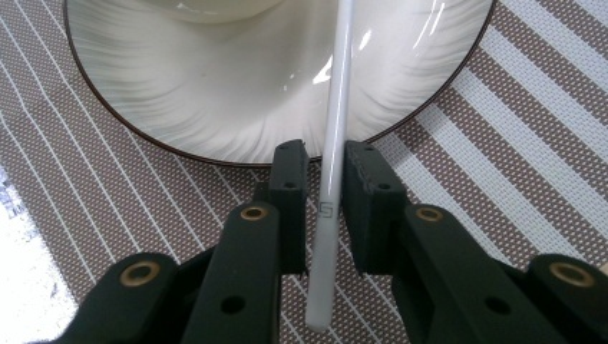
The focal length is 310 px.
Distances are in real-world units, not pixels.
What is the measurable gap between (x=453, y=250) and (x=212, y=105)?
0.380 feet

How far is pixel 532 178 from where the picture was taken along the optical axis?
12.8 centimetres

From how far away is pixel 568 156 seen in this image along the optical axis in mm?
128

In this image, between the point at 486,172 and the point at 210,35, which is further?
the point at 210,35

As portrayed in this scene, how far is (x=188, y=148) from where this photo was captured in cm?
11.5

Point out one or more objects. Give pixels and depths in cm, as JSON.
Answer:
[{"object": "white plate", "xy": [179, 108], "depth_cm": 13.8}]

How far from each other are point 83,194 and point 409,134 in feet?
0.514

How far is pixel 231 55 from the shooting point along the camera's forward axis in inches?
5.83

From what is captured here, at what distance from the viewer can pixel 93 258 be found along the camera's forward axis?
143 millimetres

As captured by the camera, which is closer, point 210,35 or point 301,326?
point 301,326

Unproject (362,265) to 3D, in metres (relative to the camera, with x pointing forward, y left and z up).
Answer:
(0.085, -0.016, -0.026)

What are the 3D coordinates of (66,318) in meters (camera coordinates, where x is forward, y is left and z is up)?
(0.140, 0.107, -0.066)

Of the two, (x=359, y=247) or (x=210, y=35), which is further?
(x=210, y=35)

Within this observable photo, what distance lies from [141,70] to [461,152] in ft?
0.486

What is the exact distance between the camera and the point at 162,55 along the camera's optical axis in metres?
0.149

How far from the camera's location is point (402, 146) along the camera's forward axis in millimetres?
137

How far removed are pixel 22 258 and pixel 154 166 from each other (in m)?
0.076

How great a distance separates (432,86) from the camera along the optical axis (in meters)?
0.111
